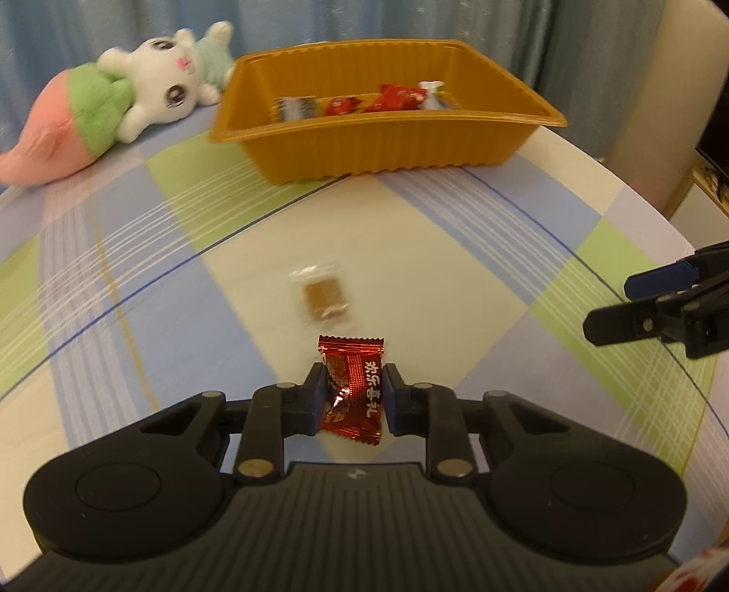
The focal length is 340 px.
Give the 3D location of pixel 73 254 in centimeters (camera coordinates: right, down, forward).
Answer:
(-25.2, -3.1, 22.5)

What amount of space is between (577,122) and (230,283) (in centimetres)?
126.9

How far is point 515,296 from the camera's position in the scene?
20.2 cm

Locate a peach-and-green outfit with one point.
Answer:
(119, 109)

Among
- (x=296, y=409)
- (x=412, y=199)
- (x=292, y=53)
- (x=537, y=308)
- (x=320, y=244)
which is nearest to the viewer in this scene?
(x=296, y=409)

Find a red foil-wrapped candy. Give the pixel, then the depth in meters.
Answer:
(353,387), 0.151 meters

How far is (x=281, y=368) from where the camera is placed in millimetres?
177

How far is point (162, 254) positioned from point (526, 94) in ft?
1.092

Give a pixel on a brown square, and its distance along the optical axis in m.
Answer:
(322, 298), 0.191 m

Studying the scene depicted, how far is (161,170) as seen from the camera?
0.931 feet

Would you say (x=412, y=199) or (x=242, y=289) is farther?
(x=412, y=199)

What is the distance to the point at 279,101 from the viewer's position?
30.4 centimetres

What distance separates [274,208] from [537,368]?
0.211 metres

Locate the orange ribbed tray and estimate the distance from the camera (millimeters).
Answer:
[392,146], 236 millimeters

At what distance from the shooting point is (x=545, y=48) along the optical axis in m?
0.847

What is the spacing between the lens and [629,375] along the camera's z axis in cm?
16.4

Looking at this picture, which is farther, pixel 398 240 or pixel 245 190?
pixel 245 190

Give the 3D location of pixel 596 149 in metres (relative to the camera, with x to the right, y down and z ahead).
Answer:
(0.930, -0.541, 0.991)

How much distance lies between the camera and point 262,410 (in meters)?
0.085

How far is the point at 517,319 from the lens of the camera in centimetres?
19.2

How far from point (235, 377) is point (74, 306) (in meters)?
0.156
